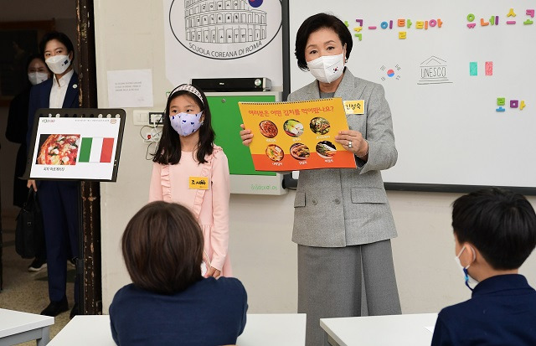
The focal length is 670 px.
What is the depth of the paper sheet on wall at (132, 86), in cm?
424.2
